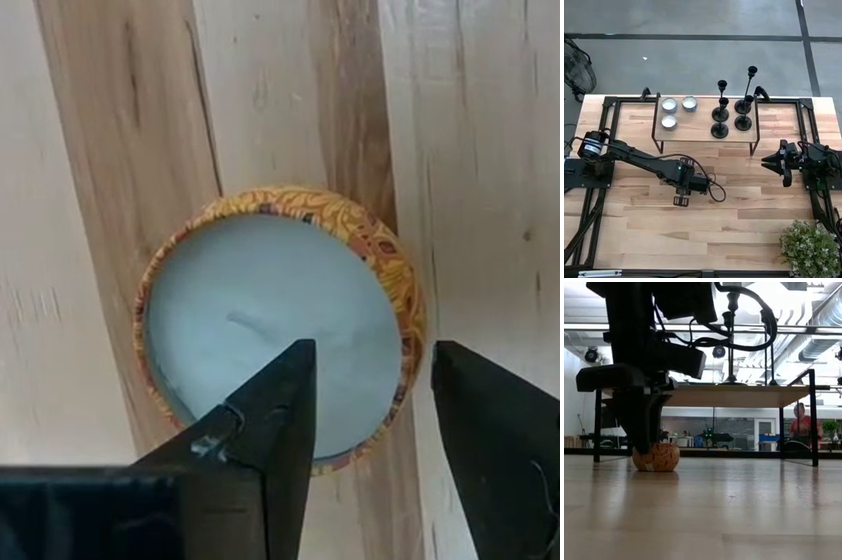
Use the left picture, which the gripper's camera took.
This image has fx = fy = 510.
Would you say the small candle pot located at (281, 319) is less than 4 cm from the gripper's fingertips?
Yep
